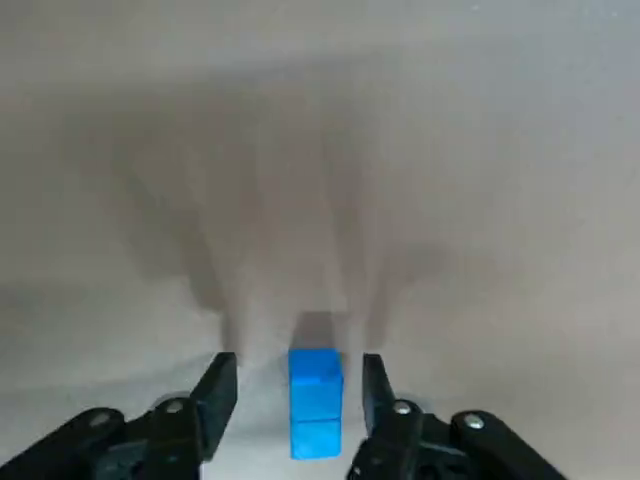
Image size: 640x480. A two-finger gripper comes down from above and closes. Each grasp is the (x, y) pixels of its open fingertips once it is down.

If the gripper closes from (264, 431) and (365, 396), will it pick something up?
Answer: Yes

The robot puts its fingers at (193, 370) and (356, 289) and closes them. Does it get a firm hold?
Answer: No

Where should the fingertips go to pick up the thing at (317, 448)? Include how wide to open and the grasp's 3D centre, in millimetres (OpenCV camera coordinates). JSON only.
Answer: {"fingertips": [[262, 399], [362, 394]], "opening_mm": 41, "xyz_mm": [-4, 62, 158]}

